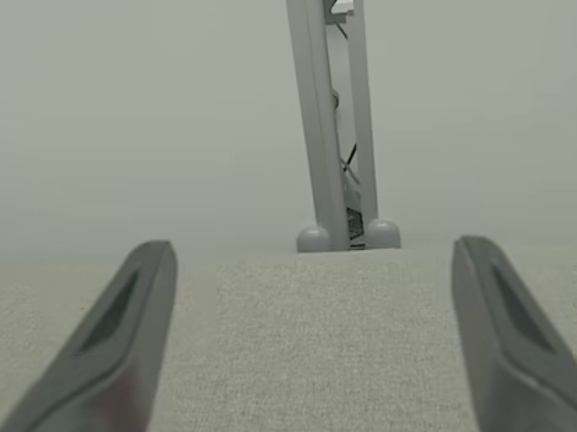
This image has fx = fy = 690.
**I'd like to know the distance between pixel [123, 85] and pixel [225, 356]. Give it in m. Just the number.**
0.436

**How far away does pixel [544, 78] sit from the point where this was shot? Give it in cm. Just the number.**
67.3

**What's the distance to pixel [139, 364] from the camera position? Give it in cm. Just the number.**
9.0

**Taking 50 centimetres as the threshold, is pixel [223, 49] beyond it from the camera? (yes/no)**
yes

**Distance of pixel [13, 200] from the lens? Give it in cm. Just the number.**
79.1

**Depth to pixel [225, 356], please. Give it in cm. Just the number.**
37.0

